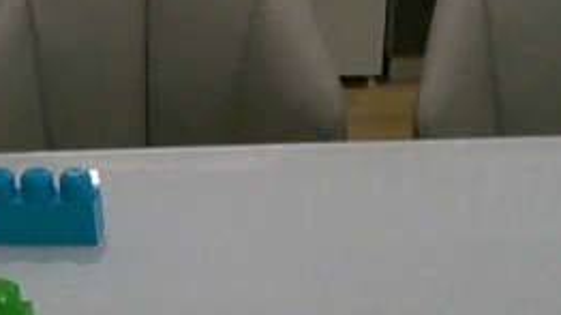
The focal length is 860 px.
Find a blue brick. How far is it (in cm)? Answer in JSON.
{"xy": [31, 211], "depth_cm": 68.9}
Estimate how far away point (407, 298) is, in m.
0.619
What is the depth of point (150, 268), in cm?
66.8
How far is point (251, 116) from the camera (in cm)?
101.1
